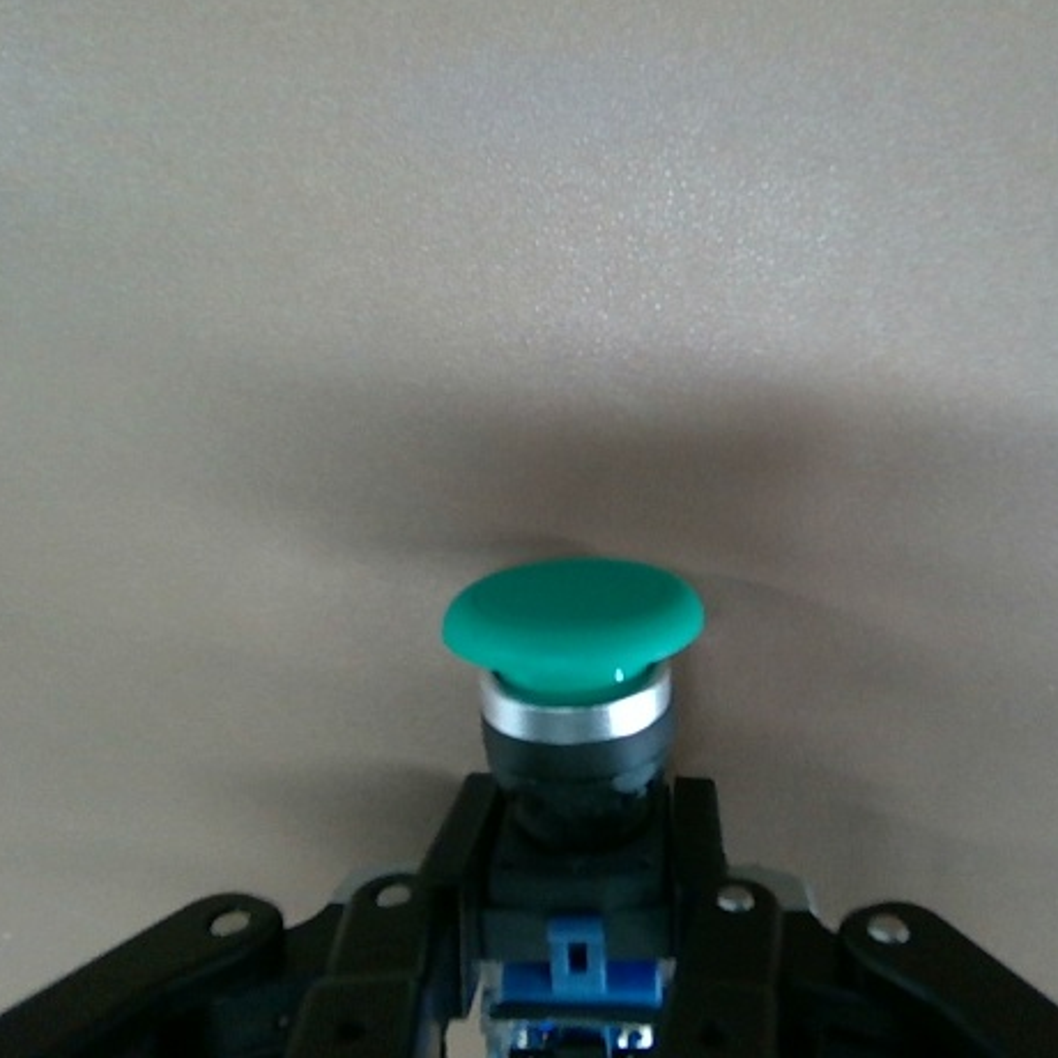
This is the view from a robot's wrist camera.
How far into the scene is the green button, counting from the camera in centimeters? 12.4cm
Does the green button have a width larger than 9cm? no
